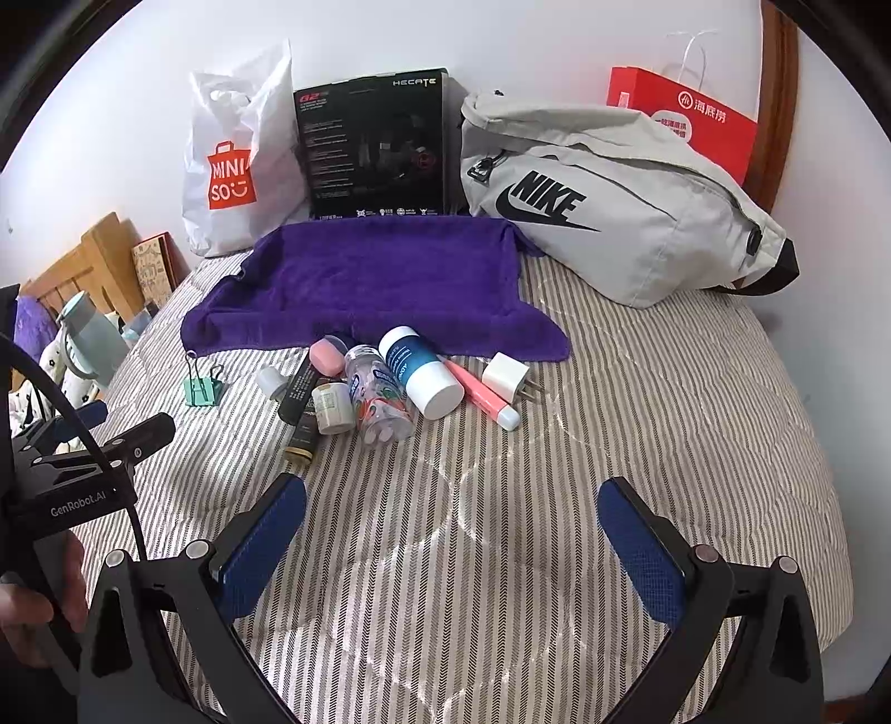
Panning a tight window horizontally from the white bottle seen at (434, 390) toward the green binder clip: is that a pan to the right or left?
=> left
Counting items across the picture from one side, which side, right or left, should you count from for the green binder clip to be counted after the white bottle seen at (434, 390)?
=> right
